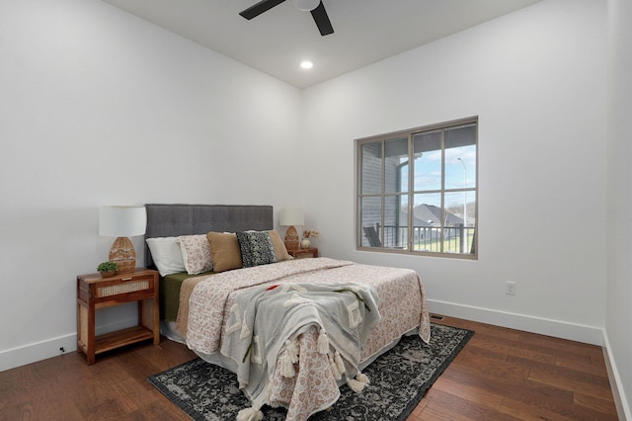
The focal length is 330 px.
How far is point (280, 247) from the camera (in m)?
3.65
